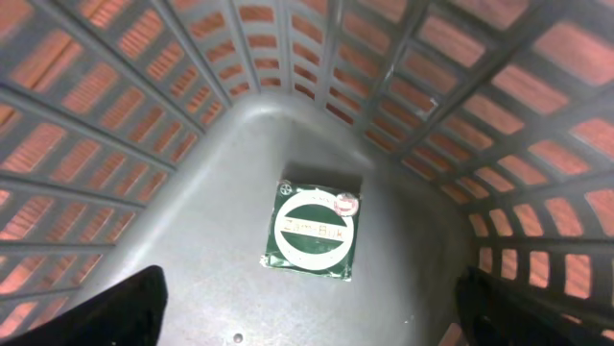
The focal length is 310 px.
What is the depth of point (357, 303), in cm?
23.6
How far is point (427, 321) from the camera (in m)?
0.232
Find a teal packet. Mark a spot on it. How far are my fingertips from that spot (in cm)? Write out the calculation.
Where the fingertips would meet: at (306, 284), depth ≈ 9.5 cm
Teal packet: at (317, 210), depth ≈ 22.3 cm
Ahead = object depth - fingertip depth = 22.3 - 9.5 = 12.8 cm
Right of the fingertips ≈ 0.6 cm
Down from the fingertips ≈ -0.7 cm
Total distance = √(ahead² + right² + down²) = √(12.8² + 0.6² + (-0.7)²) = 12.8 cm
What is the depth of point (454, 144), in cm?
17.8
